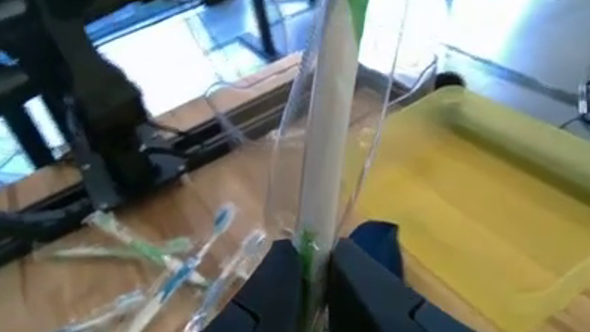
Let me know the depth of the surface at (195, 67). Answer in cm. 289.4 centimeters
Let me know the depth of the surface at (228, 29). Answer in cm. 327.9 centimeters
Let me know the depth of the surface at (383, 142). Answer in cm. 56.7 centimeters
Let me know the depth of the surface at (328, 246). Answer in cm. 9.8 centimeters
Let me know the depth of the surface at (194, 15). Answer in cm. 359.9 centimeters
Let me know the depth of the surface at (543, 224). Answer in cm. 47.9 centimeters
